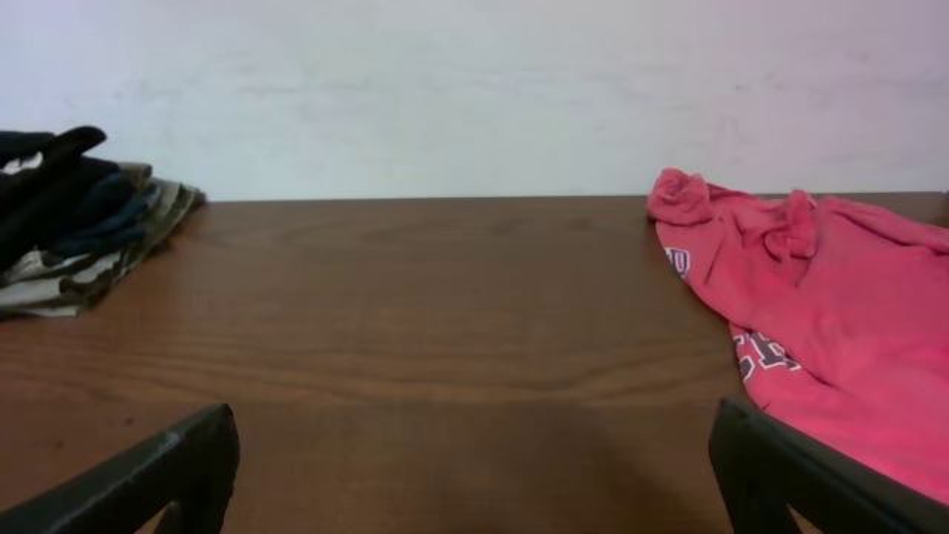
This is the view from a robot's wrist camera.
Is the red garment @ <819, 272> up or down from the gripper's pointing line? down
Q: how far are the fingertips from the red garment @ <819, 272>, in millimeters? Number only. 438
